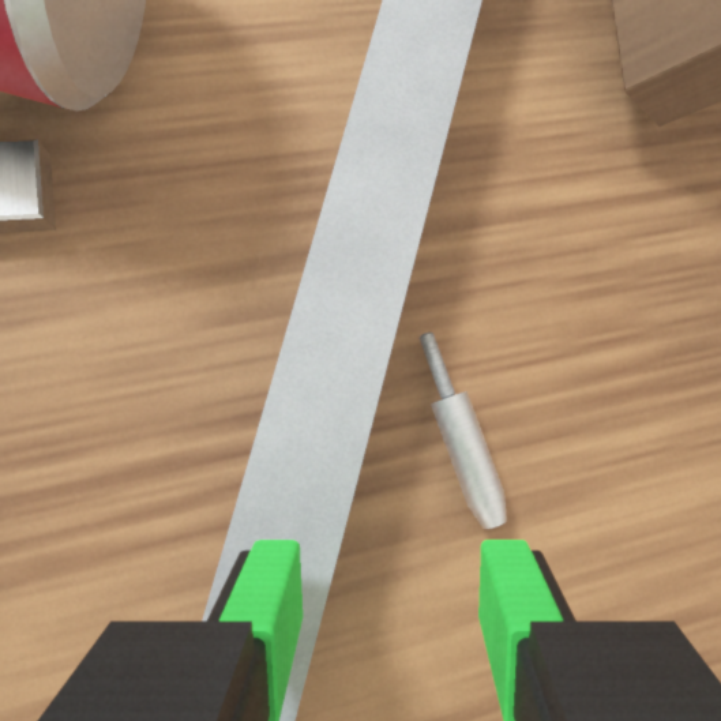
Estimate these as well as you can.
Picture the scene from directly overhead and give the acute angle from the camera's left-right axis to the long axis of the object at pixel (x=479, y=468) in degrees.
Roughly 70 degrees.
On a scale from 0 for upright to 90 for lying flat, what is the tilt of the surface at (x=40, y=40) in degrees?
Roughly 11 degrees.
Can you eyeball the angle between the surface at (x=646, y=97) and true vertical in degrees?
Roughly 0 degrees.
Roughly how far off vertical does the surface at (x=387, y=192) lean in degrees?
Roughly 90 degrees.
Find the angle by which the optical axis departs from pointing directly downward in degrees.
Roughly 12 degrees.
